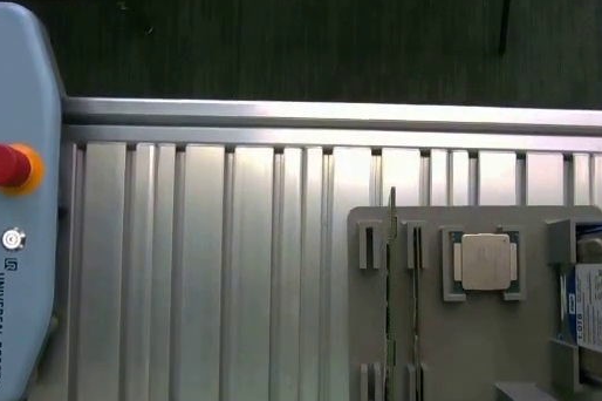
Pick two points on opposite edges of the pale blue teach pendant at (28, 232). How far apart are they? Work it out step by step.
Actual span ~ 27.0 cm
Endpoints: (28, 11), (28, 381)
Apparent span = 381 - 11 = 370 px
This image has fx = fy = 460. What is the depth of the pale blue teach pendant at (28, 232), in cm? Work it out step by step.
Distance from the camera = focal length * actual span / apparent span = 460 * 27.0 / 370 = 33.6 cm
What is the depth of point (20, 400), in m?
0.334
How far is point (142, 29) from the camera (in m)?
1.204
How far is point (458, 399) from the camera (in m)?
0.363
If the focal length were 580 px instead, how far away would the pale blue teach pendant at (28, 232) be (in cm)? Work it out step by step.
Distance from the camera = focal length * actual span / apparent span = 580 * 27.0 / 370 = 42.3 cm
